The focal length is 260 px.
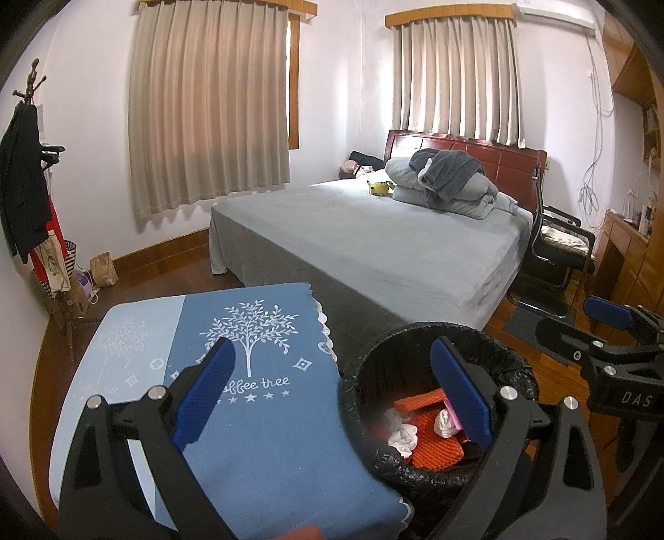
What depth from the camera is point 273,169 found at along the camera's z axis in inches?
90.69

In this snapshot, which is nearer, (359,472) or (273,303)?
(359,472)

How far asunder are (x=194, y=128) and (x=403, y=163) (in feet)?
5.614

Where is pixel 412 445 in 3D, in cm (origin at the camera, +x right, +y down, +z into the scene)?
(14.0, 30.9, 36.9)

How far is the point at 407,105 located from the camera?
2287 millimetres

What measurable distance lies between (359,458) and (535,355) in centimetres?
124.6

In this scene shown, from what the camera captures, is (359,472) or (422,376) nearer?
(359,472)

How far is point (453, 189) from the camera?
53.07 inches

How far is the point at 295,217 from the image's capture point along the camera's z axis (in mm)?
1298

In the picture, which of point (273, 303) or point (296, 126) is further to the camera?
point (296, 126)

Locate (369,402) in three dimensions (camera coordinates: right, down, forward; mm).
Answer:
(61, 228, 408)

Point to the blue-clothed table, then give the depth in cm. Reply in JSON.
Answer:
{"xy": [257, 416], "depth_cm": 32.3}

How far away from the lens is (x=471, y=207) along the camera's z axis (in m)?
1.378

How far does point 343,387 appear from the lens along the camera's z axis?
35.5 centimetres

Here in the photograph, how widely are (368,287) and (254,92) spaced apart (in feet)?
7.119

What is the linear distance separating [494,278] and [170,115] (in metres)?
2.419

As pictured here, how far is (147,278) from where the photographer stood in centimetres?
169.3

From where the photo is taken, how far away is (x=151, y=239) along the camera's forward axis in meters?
1.805
